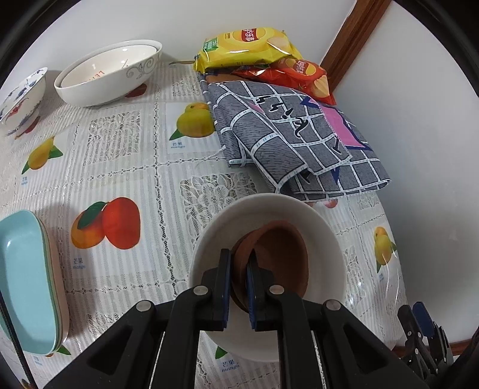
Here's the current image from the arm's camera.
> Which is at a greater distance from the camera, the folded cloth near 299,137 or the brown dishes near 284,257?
folded cloth
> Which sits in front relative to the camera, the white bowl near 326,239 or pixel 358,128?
white bowl near 326,239
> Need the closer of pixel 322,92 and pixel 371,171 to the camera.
pixel 371,171
